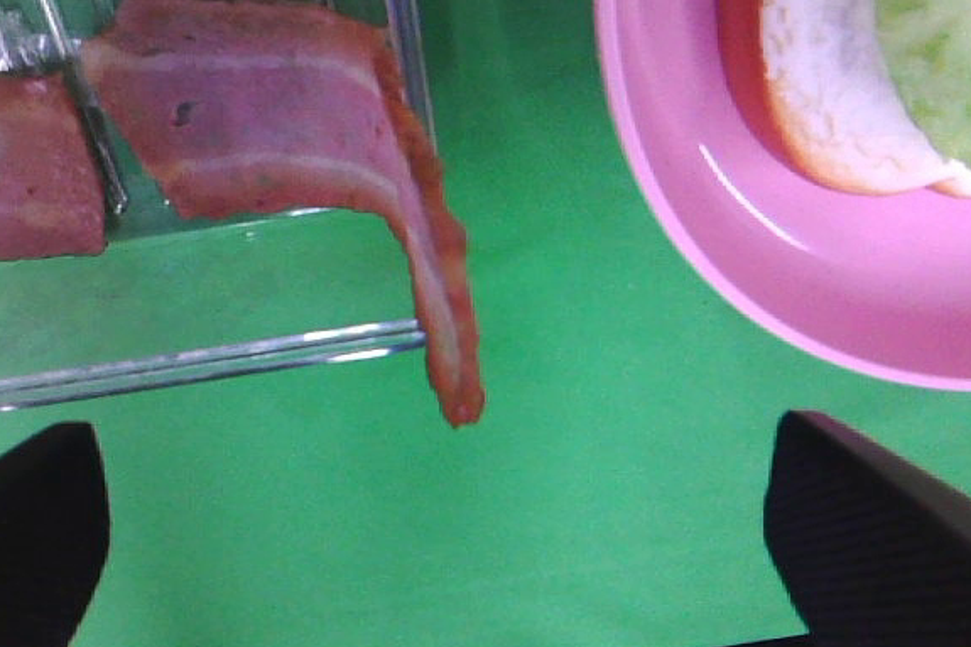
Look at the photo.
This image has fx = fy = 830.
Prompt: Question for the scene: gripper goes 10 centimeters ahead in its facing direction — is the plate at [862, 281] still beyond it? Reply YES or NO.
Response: NO.

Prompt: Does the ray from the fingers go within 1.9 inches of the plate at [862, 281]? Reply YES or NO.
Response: NO.

